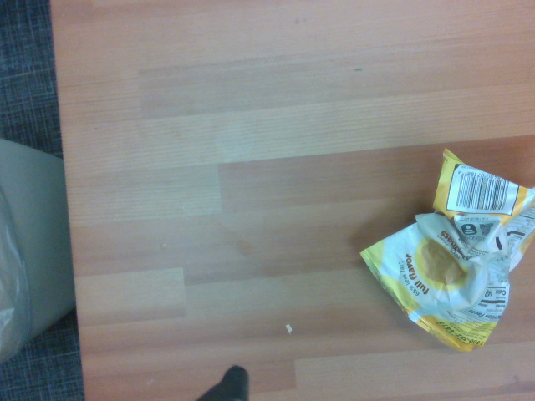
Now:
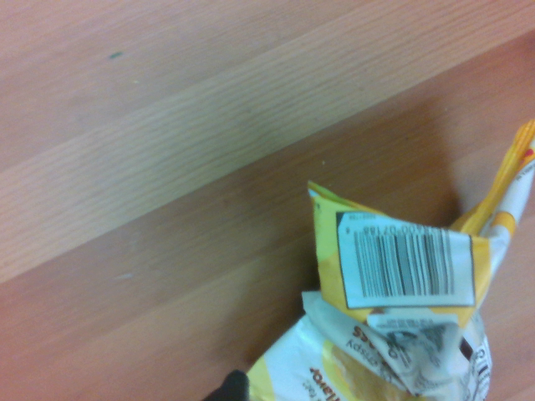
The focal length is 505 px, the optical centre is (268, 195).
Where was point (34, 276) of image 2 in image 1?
[279, 162]
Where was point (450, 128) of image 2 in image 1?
[525, 166]
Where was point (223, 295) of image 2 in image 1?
[366, 210]
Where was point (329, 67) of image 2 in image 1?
[466, 110]
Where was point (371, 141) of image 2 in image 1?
[477, 157]
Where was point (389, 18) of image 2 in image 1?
[507, 97]
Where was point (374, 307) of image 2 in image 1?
[459, 212]
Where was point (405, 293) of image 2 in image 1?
[478, 208]
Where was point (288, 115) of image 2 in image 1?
[435, 128]
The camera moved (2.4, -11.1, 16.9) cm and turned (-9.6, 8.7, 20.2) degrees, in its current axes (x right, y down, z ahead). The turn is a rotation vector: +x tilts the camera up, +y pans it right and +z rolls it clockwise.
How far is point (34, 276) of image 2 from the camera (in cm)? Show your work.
Same point in image 1: (279, 162)
Lens distortion: small
Corrected for the turn = (279, 162) rotated by (9.6, -8.7, -20.2) degrees = (175, 88)
Disparity in y = 88 - 276 = -188 px
Pixels from centre = 88 - 195 = -107 px
Depth = (focal length * move down - pixels from centre * move ahead) / disparity = (505 * (-11.1) - (-107) * 16.9) / (-188) = (-5605.5 - (-1808.3)) / (-188) = -3797.2 / (-188) = 20.2 cm
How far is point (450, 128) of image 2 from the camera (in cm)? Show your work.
Same point in image 1: (525, 166)
Lens distortion: small
Corrected for the turn = (525, 166) rotated by (9.6, -8.7, -20.2) degrees = (404, 13)
Disparity in y = 13 - 128 = -115 px
Pixels from centre = 13 - 195 = -182 px
Depth = (focal length * move down - pixels from centre * move ahead) / disparity = (505 * (-11.1) - (-182) * 16.9) / (-115) = (-5605.5 - (-3075.8)) / (-115) = -2529.7 / (-115) = 22.0 cm
